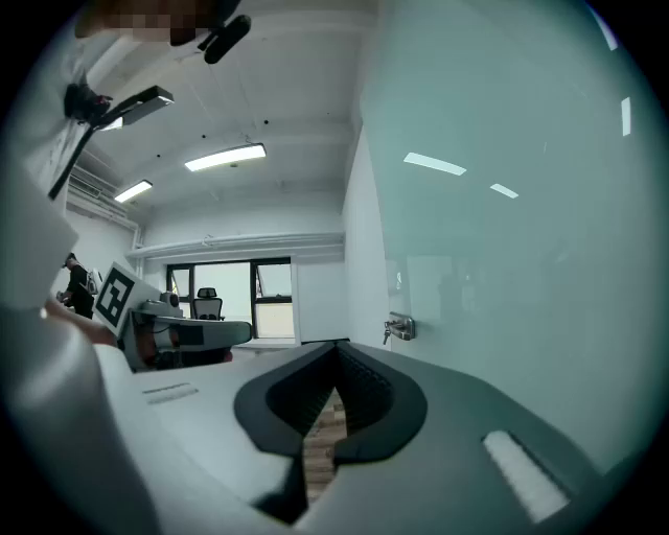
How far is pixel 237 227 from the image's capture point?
2.539 m

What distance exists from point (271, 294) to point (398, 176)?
2.817m

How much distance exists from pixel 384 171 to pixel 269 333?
3.048 m

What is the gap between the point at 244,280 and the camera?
2744 mm

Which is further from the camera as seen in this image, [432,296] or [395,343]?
[395,343]

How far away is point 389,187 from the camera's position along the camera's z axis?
0.579 meters

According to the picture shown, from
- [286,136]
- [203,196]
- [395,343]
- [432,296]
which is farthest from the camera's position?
[203,196]

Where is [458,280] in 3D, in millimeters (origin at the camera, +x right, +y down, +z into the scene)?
(267, 35, 295)

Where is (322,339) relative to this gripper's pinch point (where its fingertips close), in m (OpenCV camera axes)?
(-0.231, 1.256, 2.508)

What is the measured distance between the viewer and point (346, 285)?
8.617 ft

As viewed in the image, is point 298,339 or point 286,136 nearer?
point 286,136

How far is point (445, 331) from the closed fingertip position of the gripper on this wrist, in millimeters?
372

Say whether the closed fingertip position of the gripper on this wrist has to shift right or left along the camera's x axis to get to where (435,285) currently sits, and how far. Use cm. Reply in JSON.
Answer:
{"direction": "right", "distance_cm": 26.6}

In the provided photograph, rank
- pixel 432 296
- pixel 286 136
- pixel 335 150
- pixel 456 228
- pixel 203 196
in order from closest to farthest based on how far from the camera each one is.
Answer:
pixel 456 228 → pixel 432 296 → pixel 286 136 → pixel 335 150 → pixel 203 196

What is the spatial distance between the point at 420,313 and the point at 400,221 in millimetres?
318

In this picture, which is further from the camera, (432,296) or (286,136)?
(286,136)

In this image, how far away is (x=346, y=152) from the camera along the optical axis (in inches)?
81.10

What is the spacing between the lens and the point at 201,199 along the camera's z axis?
2.532 meters

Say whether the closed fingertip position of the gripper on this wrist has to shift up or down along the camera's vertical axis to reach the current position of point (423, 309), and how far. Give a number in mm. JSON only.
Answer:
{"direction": "down", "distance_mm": 81}

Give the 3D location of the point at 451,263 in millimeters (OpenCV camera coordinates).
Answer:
(262, -1, 315)

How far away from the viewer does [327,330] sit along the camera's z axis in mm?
2633

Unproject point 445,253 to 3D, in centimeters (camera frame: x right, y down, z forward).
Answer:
(25.9, -2.6, 32.9)

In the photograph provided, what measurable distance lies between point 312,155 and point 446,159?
7.760 ft

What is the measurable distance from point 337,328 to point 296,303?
32.75 inches

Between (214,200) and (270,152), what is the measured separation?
1622 mm

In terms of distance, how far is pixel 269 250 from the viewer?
2650 mm

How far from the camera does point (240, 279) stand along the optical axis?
2.742 meters
